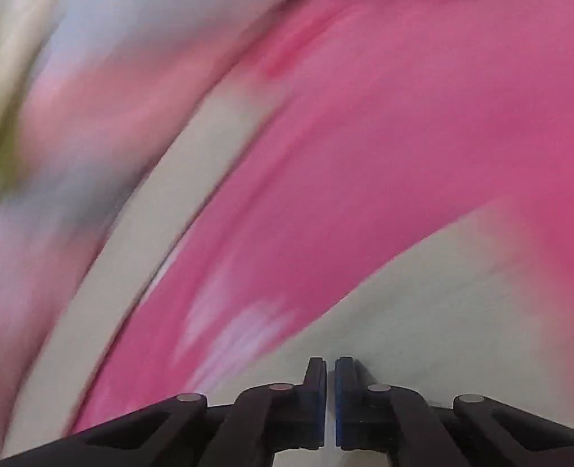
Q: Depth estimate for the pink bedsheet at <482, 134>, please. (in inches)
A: roughly 8in
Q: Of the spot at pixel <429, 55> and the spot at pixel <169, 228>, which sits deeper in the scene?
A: the spot at pixel <169, 228>
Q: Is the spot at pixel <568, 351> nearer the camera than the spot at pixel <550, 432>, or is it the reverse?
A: the spot at pixel <550, 432>
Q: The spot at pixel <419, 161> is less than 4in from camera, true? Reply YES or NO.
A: NO
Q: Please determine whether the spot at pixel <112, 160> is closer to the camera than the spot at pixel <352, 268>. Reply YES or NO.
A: NO
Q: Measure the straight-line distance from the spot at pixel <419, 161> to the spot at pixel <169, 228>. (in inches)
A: roughly 12in
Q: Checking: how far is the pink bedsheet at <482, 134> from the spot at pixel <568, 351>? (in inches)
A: roughly 5in
